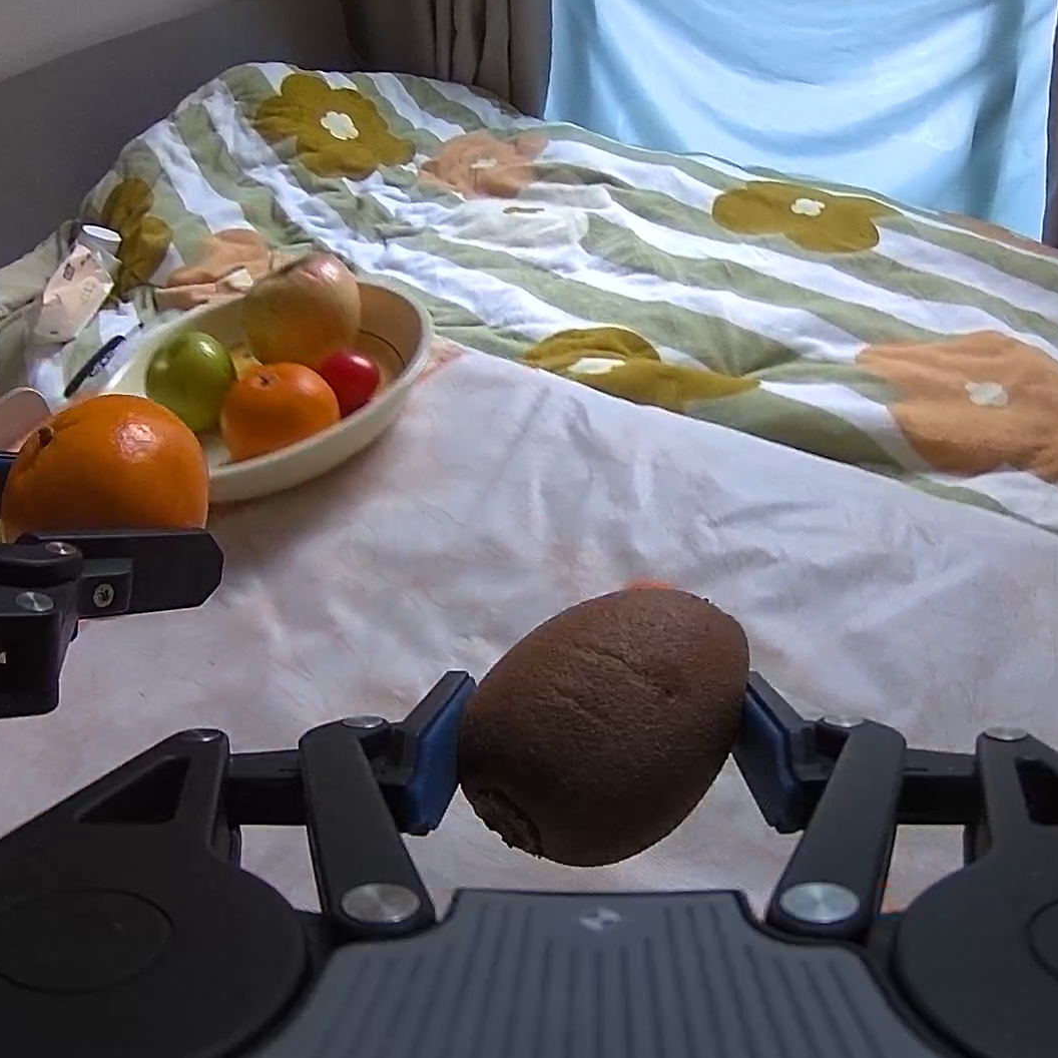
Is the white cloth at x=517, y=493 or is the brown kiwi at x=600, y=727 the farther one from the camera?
The white cloth
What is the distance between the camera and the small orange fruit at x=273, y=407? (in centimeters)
31.6 cm
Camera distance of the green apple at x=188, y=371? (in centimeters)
34.0 cm
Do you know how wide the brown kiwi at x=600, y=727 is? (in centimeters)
4.2 cm
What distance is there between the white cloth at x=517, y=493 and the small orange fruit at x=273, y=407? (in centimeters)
12.0 cm
